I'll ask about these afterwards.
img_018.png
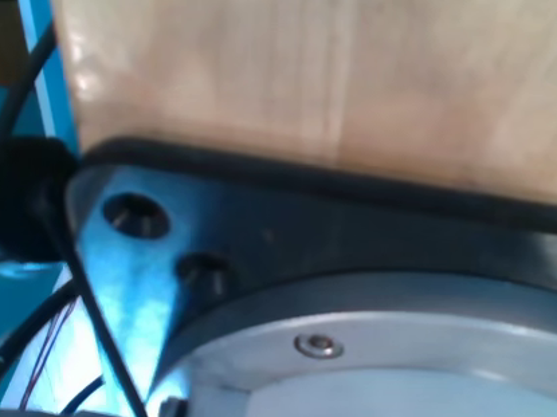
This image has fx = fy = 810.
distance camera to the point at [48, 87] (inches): 40.9
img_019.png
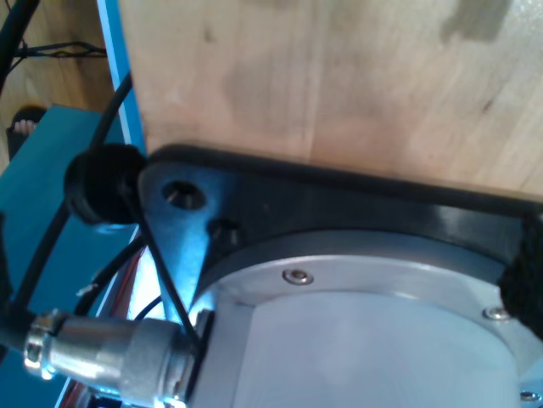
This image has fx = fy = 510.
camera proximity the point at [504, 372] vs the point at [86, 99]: point at [504, 372]
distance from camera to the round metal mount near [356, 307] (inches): 5.2
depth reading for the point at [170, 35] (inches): 4.4
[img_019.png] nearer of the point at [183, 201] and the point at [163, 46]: point at [163, 46]
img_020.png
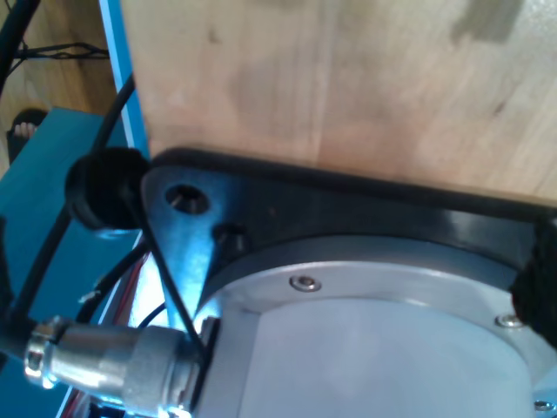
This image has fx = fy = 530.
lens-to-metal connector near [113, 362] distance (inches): 5.9
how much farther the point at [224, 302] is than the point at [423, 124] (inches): 1.4
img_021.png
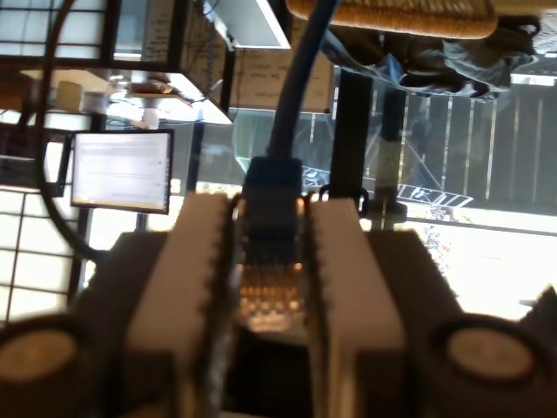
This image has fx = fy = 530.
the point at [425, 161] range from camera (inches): 126.7
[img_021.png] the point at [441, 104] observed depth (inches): 125.9
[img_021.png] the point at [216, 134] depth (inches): 120.7
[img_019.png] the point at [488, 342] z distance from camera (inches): 5.4
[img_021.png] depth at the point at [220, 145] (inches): 121.3
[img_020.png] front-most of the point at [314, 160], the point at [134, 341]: point at [314, 160]
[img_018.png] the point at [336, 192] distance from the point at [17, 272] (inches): 2.5
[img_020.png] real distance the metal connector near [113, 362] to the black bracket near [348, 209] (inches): 3.1
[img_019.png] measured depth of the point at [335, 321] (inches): 5.2
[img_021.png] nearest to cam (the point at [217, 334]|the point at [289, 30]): point at [217, 334]
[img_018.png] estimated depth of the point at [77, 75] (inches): 5.1
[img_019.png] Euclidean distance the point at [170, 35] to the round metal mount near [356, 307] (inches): 3.1
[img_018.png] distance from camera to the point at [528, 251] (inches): 5.2
